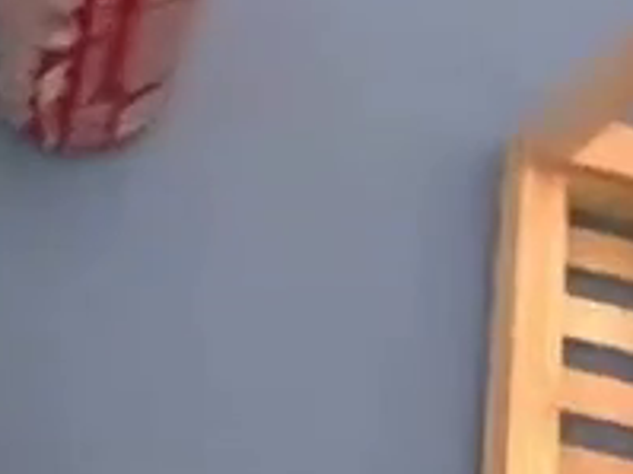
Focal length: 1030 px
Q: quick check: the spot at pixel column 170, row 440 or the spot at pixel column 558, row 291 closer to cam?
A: spot at pixel column 170, row 440
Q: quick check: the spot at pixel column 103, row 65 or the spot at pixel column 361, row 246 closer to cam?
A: spot at pixel column 103, row 65
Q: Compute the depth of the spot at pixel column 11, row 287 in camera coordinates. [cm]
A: 31.9
